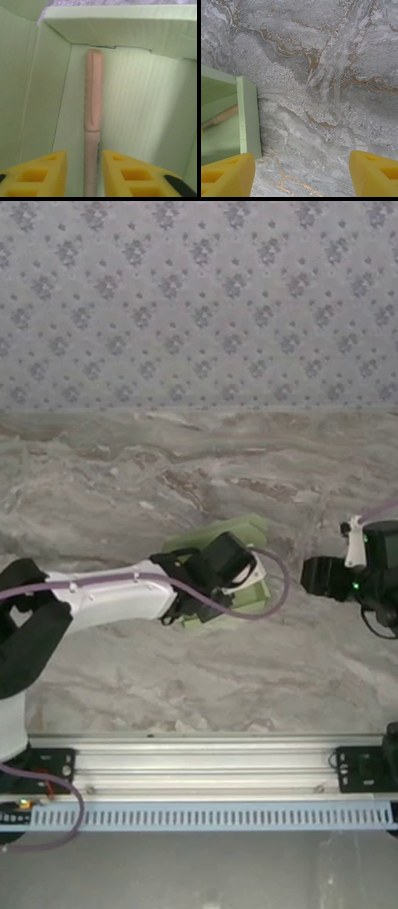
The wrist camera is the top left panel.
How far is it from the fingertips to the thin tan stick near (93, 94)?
Roughly 1.8 inches.
